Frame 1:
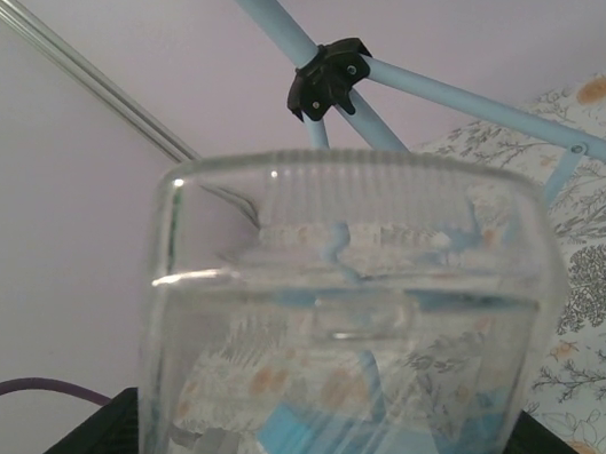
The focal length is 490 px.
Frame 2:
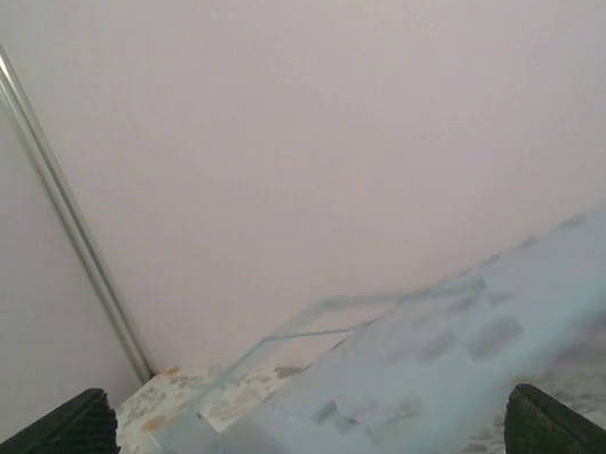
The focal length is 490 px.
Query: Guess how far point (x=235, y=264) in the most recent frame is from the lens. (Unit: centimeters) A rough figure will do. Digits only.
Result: 75
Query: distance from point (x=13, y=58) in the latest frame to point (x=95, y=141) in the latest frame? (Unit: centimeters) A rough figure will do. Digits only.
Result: 20
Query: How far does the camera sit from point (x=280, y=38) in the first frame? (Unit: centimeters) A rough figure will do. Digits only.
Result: 32
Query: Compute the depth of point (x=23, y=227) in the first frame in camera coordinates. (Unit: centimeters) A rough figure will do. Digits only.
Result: 73
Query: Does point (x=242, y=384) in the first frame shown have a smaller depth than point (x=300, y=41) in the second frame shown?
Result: Yep.
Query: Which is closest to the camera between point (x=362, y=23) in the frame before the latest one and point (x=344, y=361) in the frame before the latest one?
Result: point (x=344, y=361) in the frame before the latest one
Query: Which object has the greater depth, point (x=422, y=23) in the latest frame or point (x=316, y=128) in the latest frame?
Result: point (x=316, y=128) in the latest frame
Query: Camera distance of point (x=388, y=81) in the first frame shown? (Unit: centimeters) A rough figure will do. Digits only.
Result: 32
